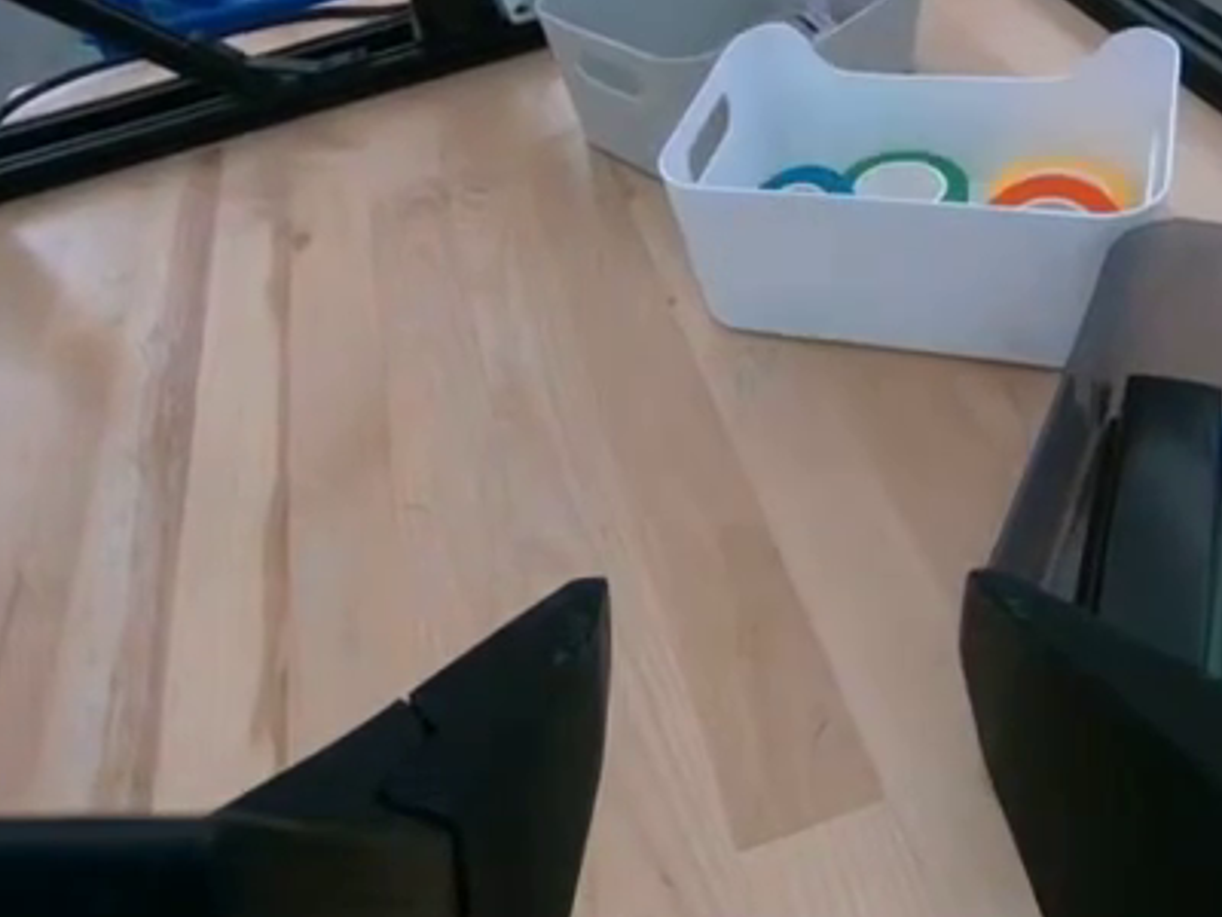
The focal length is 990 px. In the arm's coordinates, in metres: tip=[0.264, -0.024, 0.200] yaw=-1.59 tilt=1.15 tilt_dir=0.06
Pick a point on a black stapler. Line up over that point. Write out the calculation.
Black stapler: at (1162, 527)
Where the gripper would land: below the image
Gap right in the image ≈ 0.103 m
Gap up in the image ≈ 0.120 m
Image right, in the arm's axes = (cos(yaw), sin(yaw)) = (cos(-1.59), sin(-1.59)) = (-0.019, -1.000)
Image up, in the arm's axes = (-sin(yaw), cos(yaw)) = (1.000, -0.019)
Move = gap right × image right + gap up × image up = 0.103 × (-0.019, -1.000) + 0.120 × (1.000, -0.019) = (0.118, -0.105) m
Target = tip + move = (0.264, -0.024) + (0.118, -0.105) = (0.382, -0.129) m
Length of the move = √(0.118² + (-0.105)²) = 0.158 m
Lined up already (within 0.02 m)? 0.158 ≥ 0.02, so no
